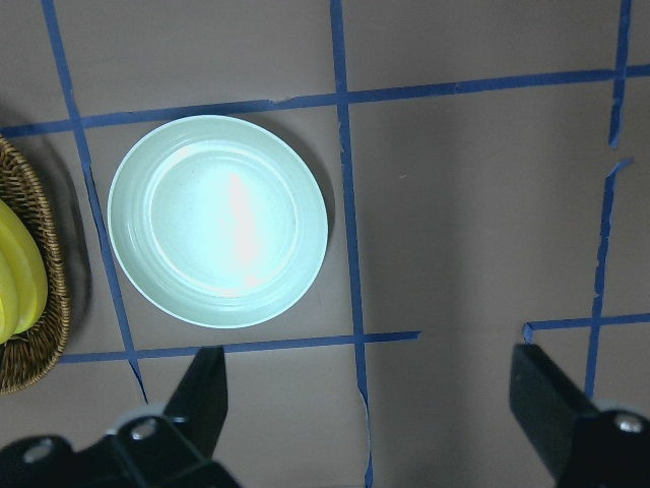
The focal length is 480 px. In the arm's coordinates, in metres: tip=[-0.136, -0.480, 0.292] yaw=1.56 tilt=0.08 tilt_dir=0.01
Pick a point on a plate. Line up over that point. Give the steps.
Plate: pixel (217, 218)
Where the gripper would land: (351, 194)
Gap right in the picture ~ -0.125 m
Gap up in the picture ~ -0.018 m
Picture right, in the arm's axes = (cos(yaw), sin(yaw)) = (cos(1.56), sin(1.56)) = (0.011, 1.000)
Picture up, in the arm's axes = (-sin(yaw), cos(yaw)) = (-1.000, 0.011)
Move = gap right * picture right + gap up * picture up = -0.125 * (0.011, 1.000) + (-0.018) * (-1.000, 0.011) = (0.017, -0.125) m
New position = tip + move = (-0.136, -0.480) + (0.017, -0.125) = (-0.119, -0.605) m
Distance to move = sqrt(0.017**2 + (-0.125)**2) = 0.126 m
Lined up before the move (within 0.02 m)? 0.126 >= 0.02, so no
